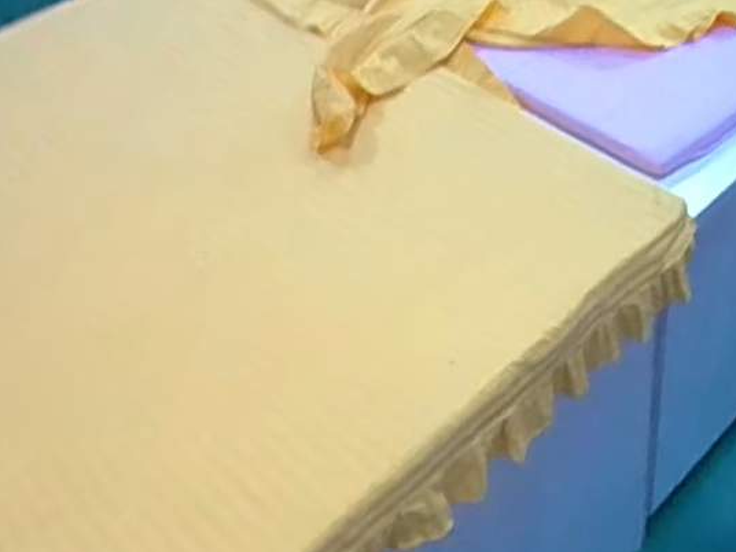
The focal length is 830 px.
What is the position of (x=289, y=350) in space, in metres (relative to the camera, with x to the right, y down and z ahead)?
(-0.084, 0.081, 0.959)

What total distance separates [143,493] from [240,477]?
0.327ft

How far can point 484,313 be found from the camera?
3.048 feet

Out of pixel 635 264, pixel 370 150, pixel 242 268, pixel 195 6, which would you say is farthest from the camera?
pixel 195 6

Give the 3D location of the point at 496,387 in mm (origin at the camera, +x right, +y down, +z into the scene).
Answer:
(136, 117, 877)

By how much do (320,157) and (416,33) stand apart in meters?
0.273

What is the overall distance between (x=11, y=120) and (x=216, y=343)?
2.034 ft

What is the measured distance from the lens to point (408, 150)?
1.171 m

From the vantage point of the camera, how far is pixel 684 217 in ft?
3.172

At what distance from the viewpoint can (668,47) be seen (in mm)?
1168

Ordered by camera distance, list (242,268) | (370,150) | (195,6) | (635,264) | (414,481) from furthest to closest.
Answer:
(195,6) → (370,150) → (242,268) → (635,264) → (414,481)

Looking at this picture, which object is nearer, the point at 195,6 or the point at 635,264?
the point at 635,264

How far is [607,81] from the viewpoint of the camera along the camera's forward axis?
1.158 meters

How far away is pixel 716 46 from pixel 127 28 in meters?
0.981

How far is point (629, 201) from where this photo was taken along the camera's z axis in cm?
99.9

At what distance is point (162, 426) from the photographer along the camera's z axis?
0.936 m

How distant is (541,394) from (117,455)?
448mm

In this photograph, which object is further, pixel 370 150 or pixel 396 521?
pixel 370 150

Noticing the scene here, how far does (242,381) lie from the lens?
37.24 inches

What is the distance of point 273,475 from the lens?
0.859m

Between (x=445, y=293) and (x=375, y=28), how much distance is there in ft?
1.676

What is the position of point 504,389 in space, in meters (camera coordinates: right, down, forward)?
(0.146, 0.120, 0.883)

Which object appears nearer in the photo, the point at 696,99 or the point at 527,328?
the point at 527,328
